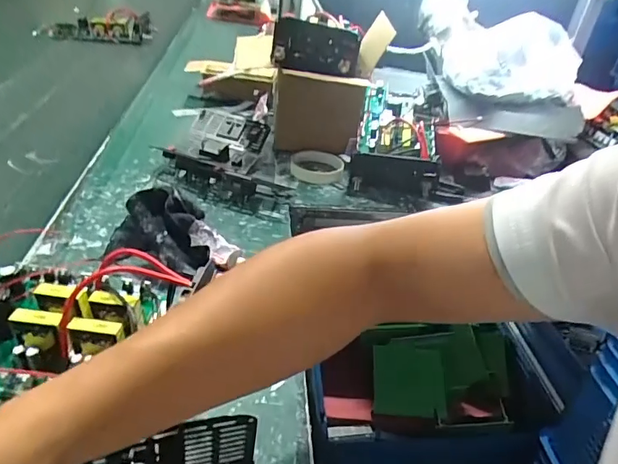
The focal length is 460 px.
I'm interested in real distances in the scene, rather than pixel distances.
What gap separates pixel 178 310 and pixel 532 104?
30.62 inches

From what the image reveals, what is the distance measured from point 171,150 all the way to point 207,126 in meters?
0.155

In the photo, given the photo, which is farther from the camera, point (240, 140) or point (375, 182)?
point (240, 140)

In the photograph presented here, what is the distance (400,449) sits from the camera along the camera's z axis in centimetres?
94.2

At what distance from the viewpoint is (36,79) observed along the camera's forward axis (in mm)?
1289

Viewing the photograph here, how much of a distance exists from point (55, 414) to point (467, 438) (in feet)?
3.020

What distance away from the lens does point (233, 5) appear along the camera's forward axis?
1.773 metres

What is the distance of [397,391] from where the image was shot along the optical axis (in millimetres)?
1048

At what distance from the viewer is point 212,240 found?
0.521 meters

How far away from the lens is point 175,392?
0.240m

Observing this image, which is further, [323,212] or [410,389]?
[410,389]

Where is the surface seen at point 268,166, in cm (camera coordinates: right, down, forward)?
(-6.5, -10.6, 74.8)

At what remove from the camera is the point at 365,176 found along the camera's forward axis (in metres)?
0.693

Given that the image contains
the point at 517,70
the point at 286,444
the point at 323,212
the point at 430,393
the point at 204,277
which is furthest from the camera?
the point at 430,393

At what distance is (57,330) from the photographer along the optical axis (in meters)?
0.374

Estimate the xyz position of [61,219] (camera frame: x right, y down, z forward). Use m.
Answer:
(-0.294, -0.015, 0.553)

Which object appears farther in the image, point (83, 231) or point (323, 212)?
point (323, 212)

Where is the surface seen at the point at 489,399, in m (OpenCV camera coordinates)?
(0.409, 0.378, 1.030)

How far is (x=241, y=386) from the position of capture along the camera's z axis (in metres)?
0.272

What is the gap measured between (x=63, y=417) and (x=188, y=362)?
60mm

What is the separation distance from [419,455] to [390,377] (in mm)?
168

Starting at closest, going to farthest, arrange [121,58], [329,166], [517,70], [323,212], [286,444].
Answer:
[286,444]
[323,212]
[329,166]
[517,70]
[121,58]

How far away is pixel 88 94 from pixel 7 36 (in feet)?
0.764
